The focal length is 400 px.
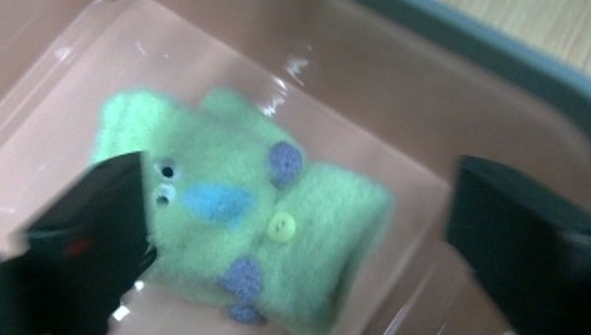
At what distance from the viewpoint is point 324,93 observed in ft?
0.615

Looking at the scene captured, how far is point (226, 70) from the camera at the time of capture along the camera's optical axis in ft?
0.673

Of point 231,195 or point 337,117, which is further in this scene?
point 337,117

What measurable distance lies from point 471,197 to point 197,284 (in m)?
0.091

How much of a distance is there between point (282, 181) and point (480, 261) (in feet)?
0.235

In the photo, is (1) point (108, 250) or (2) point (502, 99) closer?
(1) point (108, 250)

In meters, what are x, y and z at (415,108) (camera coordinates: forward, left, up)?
(0.151, -0.044, 0.022)

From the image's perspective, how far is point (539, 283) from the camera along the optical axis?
0.234 ft

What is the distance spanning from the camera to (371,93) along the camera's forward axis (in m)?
0.161

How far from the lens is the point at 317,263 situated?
133 mm

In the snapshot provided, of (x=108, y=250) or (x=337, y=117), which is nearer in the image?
(x=108, y=250)

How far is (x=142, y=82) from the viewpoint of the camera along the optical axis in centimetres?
20.6

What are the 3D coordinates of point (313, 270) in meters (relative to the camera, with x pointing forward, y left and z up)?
(0.132, -0.006, -0.034)

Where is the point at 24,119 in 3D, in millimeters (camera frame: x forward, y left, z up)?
(204, 150, 27)

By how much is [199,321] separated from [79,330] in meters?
0.115

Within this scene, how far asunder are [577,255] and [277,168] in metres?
0.093

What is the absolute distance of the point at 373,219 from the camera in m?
0.136

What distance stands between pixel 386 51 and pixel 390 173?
6.7 centimetres

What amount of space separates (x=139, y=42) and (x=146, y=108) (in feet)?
0.310

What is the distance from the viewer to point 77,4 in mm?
215

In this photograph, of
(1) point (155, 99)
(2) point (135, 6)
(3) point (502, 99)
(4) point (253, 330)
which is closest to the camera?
(3) point (502, 99)

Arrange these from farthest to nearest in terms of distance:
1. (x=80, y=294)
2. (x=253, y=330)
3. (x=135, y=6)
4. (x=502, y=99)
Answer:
(x=135, y=6)
(x=253, y=330)
(x=502, y=99)
(x=80, y=294)

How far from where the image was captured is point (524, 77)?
0.108 meters
